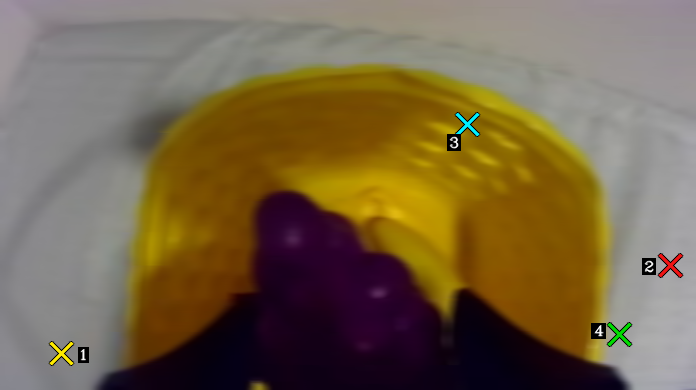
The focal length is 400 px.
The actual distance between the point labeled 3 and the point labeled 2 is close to 26 cm.
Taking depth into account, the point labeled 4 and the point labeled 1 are 47 cm apart.
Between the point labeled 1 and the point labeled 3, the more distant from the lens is the point labeled 1.
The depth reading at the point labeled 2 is 27 cm.
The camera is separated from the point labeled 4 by 26 cm.
